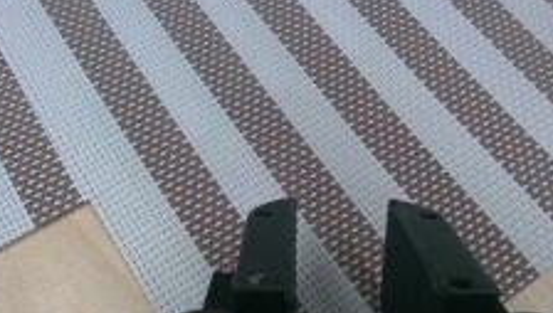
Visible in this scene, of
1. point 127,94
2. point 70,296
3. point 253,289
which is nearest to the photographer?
point 253,289

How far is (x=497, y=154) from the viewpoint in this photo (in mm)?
127

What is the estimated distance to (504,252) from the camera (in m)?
0.12

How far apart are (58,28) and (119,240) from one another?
0.210 ft

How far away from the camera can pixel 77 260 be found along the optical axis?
115 millimetres

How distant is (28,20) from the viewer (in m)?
0.15

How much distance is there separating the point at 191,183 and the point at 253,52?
0.04 meters

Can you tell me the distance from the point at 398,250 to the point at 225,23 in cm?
8.8

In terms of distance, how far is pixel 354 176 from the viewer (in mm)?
124

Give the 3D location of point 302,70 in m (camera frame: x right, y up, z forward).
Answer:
(0.007, 0.022, 0.139)

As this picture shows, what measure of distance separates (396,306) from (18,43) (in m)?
0.12

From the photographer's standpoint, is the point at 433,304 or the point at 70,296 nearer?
the point at 433,304

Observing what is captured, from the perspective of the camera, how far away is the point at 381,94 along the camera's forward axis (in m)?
0.14

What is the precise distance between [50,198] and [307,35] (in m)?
0.07

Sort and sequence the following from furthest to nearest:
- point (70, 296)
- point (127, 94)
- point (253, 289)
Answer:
point (127, 94) → point (70, 296) → point (253, 289)

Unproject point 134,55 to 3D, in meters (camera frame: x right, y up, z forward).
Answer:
(-0.036, 0.026, 0.141)

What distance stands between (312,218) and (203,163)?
0.03 metres

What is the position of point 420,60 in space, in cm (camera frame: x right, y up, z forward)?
(3.7, 2.5, 14.0)

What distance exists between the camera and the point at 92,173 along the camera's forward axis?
0.12 metres

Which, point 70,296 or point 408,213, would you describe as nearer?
point 408,213

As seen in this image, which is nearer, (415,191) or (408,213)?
(408,213)

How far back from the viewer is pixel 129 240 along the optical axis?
117 mm

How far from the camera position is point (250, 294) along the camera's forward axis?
0.07 metres
